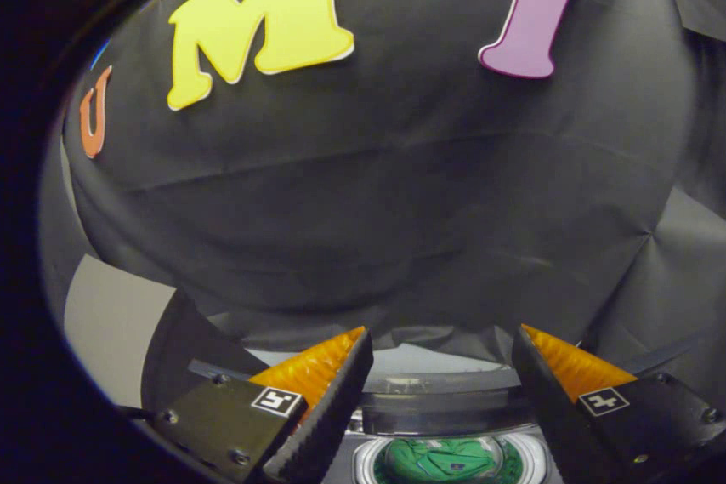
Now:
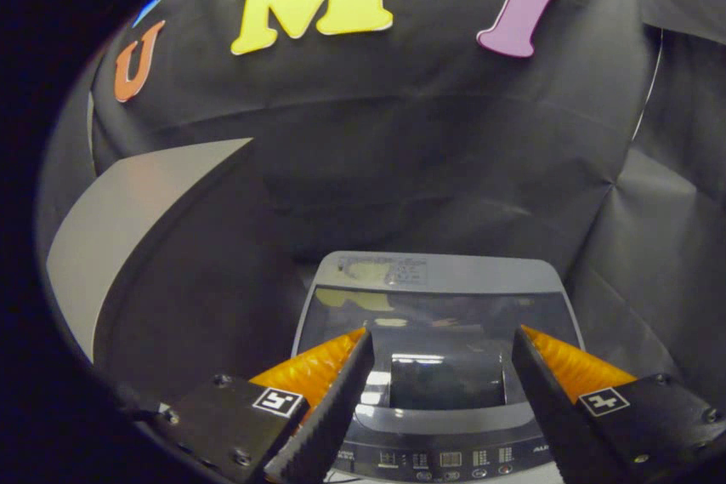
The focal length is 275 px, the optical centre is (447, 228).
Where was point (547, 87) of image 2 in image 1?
[572, 116]
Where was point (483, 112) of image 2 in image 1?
[492, 156]
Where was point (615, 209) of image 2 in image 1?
[650, 262]
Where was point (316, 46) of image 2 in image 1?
[262, 91]
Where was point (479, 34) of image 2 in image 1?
[481, 51]
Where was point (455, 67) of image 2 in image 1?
[452, 100]
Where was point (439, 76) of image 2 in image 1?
[431, 115]
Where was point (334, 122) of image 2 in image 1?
[306, 183]
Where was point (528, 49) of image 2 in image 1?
[547, 67]
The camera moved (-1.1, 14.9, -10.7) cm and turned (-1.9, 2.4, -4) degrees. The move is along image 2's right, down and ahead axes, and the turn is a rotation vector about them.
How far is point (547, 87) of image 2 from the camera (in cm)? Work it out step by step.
Match in image 1: (572, 116)
Lens distortion: too large to triangulate
Depth by eye: about 52.4 cm
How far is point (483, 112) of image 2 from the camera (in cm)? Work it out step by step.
Match in image 1: (492, 156)
Lens distortion: too large to triangulate
Depth by eye: about 58.5 cm
